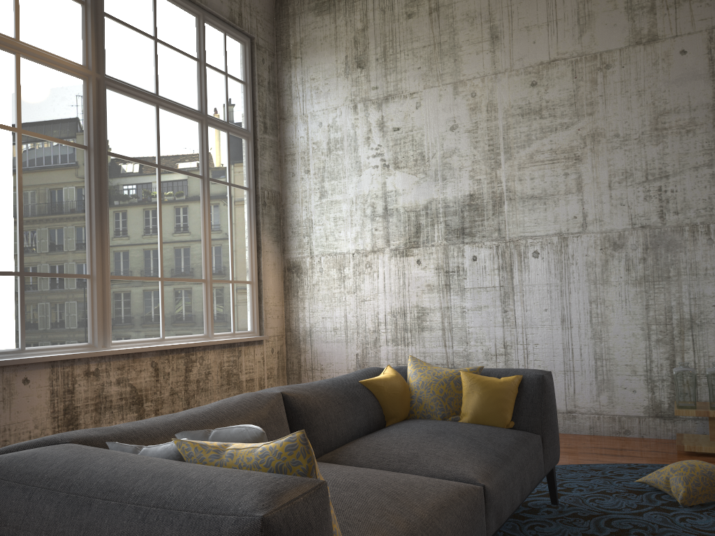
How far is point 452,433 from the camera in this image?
3.09 m

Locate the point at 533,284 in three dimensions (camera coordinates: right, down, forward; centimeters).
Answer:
(169, -3, 594)

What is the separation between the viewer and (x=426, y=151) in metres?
6.45

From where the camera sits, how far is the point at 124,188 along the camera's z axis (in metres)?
5.31

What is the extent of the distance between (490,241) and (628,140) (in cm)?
152

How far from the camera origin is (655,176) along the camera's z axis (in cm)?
547

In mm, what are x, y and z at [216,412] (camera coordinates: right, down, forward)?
(-587, 515, 2568)

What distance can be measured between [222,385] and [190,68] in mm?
3170

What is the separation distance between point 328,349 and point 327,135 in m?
2.42

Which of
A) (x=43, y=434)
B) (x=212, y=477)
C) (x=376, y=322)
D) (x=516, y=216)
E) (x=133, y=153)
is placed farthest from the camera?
(x=376, y=322)

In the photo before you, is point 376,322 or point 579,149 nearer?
point 579,149

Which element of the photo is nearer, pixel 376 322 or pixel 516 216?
pixel 516 216

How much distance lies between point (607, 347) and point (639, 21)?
9.65ft

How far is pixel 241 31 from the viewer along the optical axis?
685 centimetres

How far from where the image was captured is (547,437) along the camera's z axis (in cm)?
348

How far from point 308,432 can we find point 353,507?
0.97 meters

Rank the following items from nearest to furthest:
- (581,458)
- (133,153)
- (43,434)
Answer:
(43,434) < (581,458) < (133,153)

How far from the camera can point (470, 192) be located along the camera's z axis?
6.24 meters

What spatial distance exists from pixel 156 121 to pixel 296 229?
2.07m

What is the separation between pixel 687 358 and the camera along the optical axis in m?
5.33

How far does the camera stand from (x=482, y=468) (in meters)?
2.68

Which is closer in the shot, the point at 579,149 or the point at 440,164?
the point at 579,149

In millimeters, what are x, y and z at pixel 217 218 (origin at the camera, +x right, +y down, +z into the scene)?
(-1442, -713, 6374)
